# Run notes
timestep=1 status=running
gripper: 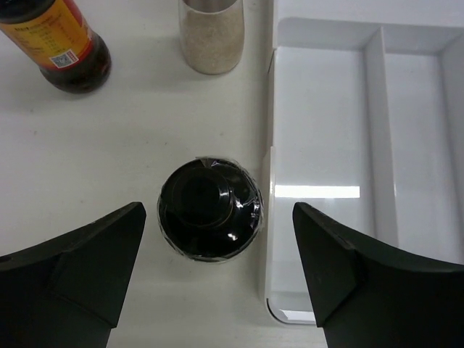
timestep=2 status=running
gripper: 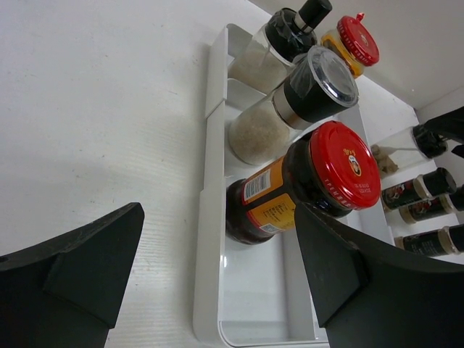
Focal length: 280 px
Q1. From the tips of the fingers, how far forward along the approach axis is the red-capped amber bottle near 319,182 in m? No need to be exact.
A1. 0.03

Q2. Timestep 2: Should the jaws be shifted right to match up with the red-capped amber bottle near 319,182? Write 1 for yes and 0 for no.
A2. 1

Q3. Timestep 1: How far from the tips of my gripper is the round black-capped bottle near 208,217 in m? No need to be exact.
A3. 0.02

